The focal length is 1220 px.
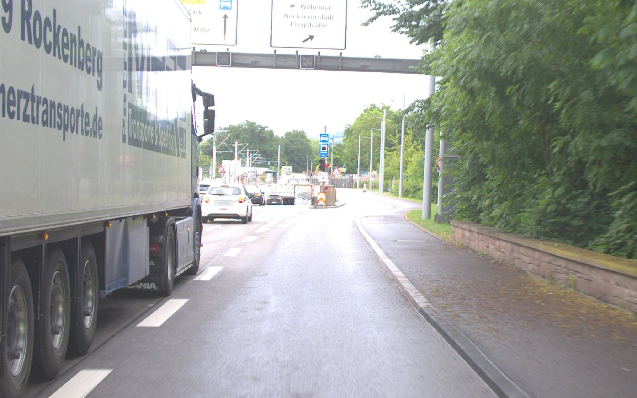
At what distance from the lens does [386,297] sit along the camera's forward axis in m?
16.4

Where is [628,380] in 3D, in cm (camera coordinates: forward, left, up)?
(904, -231, -134)

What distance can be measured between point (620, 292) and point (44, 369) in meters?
7.29

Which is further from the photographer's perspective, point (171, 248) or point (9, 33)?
point (171, 248)

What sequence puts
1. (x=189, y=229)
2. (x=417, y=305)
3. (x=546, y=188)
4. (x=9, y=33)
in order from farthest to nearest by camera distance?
(x=546, y=188) > (x=189, y=229) > (x=417, y=305) > (x=9, y=33)

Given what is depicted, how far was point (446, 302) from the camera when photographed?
49.7 ft

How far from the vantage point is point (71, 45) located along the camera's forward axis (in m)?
8.87

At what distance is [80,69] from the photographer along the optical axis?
921cm

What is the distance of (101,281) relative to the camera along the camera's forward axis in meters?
10.8

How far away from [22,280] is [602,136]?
35.1 ft

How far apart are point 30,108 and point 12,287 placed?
1.15 meters

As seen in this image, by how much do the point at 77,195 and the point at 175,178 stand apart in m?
6.12

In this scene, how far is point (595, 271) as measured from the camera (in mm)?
14885

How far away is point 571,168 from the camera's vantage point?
19778 mm

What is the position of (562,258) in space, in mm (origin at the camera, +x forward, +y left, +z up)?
(16847, -3378, -822)

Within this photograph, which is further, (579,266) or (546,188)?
(546,188)

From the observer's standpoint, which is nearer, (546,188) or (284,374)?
(284,374)

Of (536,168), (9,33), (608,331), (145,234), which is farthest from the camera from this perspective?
(536,168)

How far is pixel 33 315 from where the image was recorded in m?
8.26

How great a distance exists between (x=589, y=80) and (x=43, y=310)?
1205 cm

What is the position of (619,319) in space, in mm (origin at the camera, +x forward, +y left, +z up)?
(12985, -3204, -1274)

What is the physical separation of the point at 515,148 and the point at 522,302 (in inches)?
268

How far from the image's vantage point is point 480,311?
46.4ft
